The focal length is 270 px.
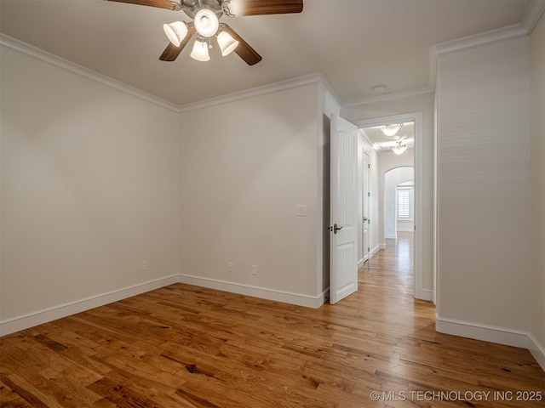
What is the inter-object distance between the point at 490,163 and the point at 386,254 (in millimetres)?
4895

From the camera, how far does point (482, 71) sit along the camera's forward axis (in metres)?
2.47

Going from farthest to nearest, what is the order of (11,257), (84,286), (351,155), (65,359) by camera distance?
(351,155), (84,286), (11,257), (65,359)

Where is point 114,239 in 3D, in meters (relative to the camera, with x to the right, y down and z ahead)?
(-2.02, 0.45, 3.42)

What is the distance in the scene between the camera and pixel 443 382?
1.84 m

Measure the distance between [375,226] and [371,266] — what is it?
1.81 meters

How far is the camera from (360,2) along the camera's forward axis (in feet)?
6.72

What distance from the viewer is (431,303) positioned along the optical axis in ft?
11.0

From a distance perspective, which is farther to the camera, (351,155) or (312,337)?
(351,155)

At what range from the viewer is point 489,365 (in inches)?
80.4

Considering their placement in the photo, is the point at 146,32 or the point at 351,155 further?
the point at 351,155

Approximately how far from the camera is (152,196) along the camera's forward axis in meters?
3.91

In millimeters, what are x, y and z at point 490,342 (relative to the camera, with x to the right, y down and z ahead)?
(1948, 1241, 2381)

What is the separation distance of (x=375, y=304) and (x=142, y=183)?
138 inches

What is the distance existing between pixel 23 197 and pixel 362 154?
5.27 m

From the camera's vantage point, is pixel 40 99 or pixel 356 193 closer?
pixel 40 99

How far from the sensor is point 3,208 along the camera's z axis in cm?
248

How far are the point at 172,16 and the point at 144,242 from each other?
2812 millimetres

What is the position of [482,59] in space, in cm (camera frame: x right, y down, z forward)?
(194, -134, 247)

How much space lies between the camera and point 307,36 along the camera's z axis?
247 cm

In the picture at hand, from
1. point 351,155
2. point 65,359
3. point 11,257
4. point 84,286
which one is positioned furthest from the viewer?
point 351,155

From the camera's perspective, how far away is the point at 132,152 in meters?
3.62

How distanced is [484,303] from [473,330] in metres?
0.27
